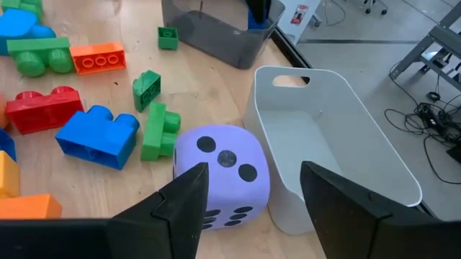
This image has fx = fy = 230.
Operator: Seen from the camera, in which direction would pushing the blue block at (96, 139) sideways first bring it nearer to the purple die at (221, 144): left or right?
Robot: right
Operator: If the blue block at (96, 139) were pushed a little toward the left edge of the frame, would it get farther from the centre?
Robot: yes
